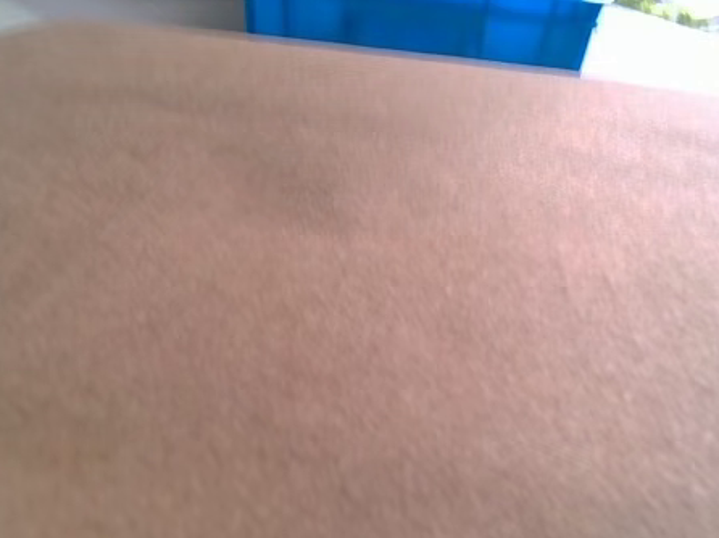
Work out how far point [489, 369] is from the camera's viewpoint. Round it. 16 centimetres or so.
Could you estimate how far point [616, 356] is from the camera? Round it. That's 16 centimetres.
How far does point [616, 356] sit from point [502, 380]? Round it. Around 3 centimetres.
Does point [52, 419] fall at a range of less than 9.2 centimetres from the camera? No.
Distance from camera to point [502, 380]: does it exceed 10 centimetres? Yes.
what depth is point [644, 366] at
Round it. That's 16 centimetres.
